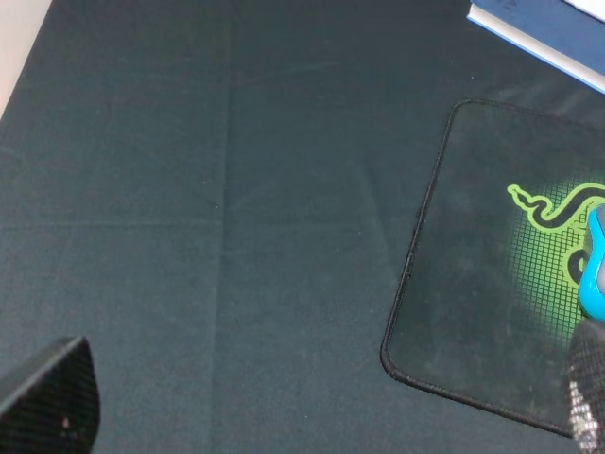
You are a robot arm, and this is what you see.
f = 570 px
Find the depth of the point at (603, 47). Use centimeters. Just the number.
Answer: 47.6
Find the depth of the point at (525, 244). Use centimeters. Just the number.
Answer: 40.2
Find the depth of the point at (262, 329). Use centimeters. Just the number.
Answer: 37.1
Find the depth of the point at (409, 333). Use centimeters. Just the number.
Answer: 36.9
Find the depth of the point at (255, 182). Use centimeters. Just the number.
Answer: 43.3
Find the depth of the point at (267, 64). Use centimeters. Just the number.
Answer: 50.0
